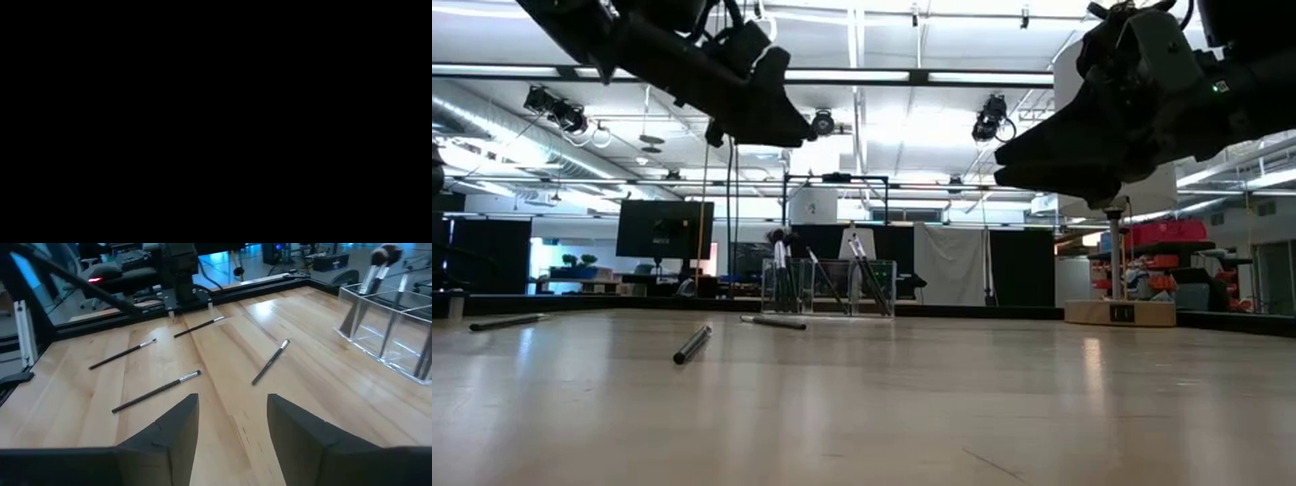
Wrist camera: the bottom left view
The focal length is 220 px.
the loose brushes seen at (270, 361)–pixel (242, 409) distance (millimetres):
113
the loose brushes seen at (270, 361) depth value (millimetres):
356
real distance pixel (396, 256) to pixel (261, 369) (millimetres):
281
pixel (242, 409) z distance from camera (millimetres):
280
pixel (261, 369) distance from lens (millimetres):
343
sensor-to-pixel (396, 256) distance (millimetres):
346
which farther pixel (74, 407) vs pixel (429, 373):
pixel (74, 407)
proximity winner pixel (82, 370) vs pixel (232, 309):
pixel (82, 370)
